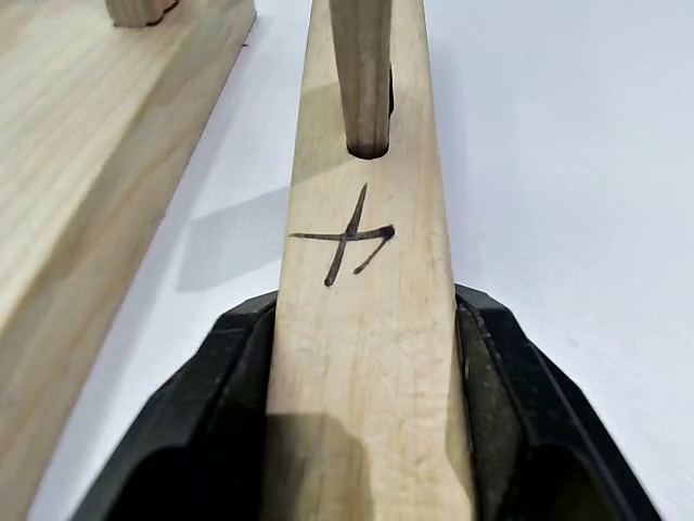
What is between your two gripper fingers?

A marked wooden piece

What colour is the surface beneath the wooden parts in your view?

The surface beneath the wooden parts is white.

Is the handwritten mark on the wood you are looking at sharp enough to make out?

Yes, it's clear

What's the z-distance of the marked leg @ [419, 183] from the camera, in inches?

3.7 in

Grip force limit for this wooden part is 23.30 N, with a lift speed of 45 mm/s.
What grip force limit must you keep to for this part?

23.30 N

